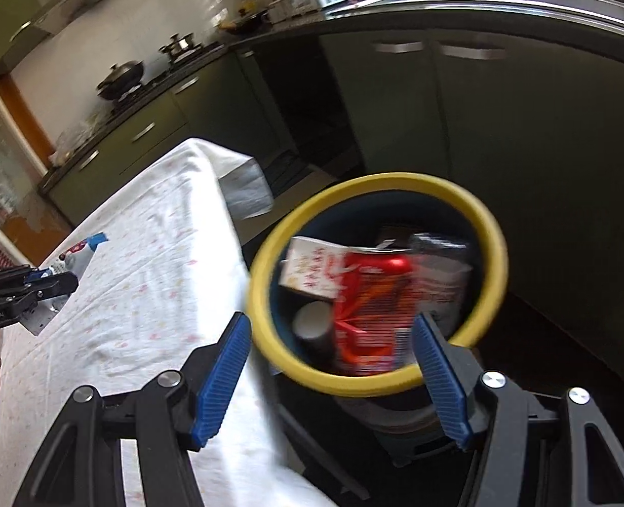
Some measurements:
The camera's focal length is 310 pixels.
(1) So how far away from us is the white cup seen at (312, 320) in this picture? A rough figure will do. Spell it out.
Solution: thirty-one centimetres
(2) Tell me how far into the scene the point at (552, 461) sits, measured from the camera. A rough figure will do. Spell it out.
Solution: five centimetres
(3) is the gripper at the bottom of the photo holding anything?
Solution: no, there's nothing between its blue-padded fingers.
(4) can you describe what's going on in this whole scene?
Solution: it's a kitchen with dark cabinets and pots on a stove along the counter, plus a table covered with a white cloth. next to the table is a round bin with a yellow rim, with a red packet and other bits of packaging inside. a robot gripper reaches in from the bottom, and another dark gripper at the left holds a crumpled wrapper over the table.
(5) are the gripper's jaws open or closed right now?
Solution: wide open
